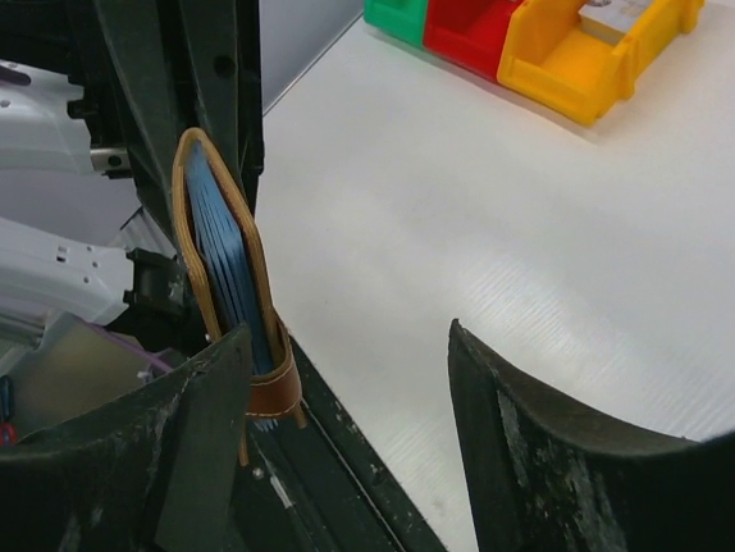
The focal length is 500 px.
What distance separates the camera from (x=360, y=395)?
19.68 inches

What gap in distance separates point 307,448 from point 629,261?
348 millimetres

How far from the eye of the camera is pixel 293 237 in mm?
620

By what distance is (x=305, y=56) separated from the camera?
2.570 feet

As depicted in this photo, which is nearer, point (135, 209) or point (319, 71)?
point (319, 71)

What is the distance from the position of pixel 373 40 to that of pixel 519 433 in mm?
712

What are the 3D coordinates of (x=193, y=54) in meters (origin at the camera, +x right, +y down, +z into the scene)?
(-0.065, -0.083, 0.186)

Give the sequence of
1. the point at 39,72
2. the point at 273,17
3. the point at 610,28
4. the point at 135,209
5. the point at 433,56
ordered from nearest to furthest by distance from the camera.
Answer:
the point at 39,72
the point at 610,28
the point at 433,56
the point at 273,17
the point at 135,209

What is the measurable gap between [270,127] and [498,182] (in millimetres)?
362

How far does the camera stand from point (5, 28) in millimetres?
208

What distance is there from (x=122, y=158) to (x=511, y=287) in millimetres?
351

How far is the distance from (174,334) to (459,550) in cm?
34.6

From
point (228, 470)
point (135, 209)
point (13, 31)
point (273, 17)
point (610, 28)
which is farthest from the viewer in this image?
point (135, 209)

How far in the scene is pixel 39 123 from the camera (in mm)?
293

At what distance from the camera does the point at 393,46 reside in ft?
2.203

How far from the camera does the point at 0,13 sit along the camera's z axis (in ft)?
0.667

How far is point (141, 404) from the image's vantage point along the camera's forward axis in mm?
90

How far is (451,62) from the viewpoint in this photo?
0.613 metres

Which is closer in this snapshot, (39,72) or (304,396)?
(39,72)

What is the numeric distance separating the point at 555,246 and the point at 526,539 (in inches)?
16.75

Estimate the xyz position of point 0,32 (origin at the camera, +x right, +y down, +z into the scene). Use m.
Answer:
(-0.154, -0.102, 0.209)

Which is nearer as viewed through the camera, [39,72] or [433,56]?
[39,72]

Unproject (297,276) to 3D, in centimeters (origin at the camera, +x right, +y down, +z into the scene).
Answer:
(-8.2, 0.0, 59.5)
